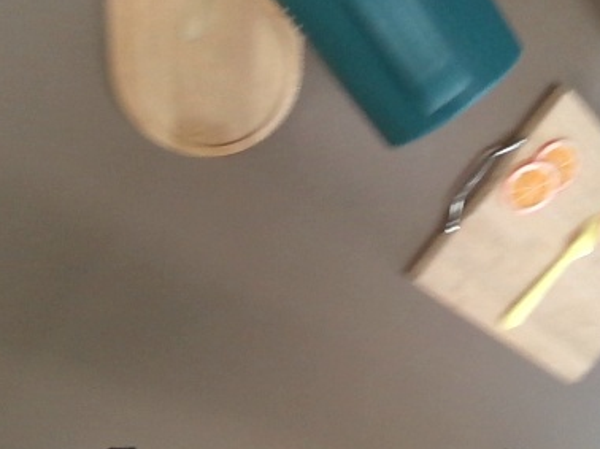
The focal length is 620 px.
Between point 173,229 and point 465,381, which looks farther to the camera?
point 465,381

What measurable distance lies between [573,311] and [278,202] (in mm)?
403

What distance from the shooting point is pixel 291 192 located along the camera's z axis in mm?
546

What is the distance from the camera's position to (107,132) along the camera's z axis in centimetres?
47.8

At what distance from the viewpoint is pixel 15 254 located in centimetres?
49.4

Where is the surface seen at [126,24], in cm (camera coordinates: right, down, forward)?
(-11.9, -13.8, 44.5)

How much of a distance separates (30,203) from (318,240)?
23.9 cm

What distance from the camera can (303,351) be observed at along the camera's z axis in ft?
2.04

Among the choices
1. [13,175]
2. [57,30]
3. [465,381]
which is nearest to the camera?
[57,30]

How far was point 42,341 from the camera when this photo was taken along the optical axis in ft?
1.74

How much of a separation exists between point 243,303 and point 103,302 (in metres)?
0.12

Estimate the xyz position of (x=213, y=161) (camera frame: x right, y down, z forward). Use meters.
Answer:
(-0.069, -0.051, 0.513)

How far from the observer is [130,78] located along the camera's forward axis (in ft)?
1.51

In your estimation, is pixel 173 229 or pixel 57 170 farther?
pixel 173 229

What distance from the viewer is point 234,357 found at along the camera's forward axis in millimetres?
597

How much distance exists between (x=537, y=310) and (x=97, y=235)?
47.7 centimetres

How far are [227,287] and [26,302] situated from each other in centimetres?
16.3

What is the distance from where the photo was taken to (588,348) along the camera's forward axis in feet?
2.46

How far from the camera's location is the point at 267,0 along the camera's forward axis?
1.528 feet

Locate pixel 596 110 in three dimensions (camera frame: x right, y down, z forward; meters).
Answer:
(0.305, -0.118, 0.614)

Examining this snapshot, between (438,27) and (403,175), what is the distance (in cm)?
34.4

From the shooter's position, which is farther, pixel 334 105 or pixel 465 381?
pixel 465 381

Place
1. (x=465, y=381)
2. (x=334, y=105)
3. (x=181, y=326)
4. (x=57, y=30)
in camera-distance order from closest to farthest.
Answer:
1. (x=57, y=30)
2. (x=334, y=105)
3. (x=181, y=326)
4. (x=465, y=381)
